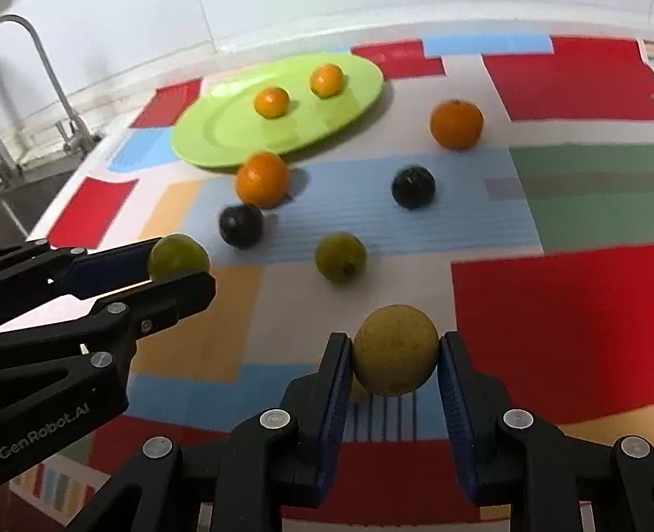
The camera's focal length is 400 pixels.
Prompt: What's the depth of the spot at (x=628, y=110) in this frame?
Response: About 27.0 cm

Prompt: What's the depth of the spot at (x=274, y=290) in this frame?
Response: About 23.4 cm

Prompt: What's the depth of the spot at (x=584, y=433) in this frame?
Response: About 13.6 cm

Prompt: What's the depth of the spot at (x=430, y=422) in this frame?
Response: About 16.2 cm

